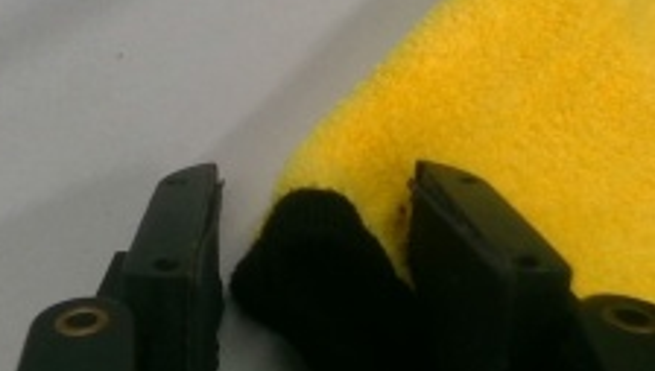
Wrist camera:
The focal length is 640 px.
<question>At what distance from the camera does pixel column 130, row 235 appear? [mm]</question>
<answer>approx. 107 mm</answer>
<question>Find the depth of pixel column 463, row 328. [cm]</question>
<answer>approx. 8.2 cm</answer>
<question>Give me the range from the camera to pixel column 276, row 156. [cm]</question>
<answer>approx. 12.2 cm</answer>
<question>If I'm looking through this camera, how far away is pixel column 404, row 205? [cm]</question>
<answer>approx. 10.2 cm</answer>
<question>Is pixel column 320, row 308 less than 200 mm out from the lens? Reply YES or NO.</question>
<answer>YES</answer>
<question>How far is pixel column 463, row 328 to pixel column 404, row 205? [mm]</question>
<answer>approx. 26 mm</answer>
